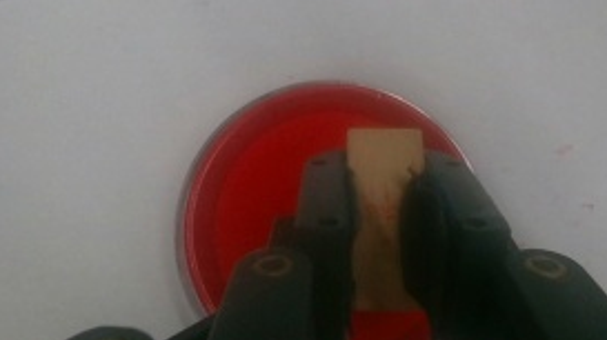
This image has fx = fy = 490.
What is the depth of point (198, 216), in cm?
11.9
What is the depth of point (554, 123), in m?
0.15
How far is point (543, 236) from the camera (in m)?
0.14
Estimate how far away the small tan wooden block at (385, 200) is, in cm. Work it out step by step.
Real span: about 3.5 cm
Opposite edges: (385, 130), (385, 310)
Span in pixels = 310 - 130 = 180 px
Depth = focal length * real span / span in pixels = 490 * 3.5 / 180 = 9.5 cm
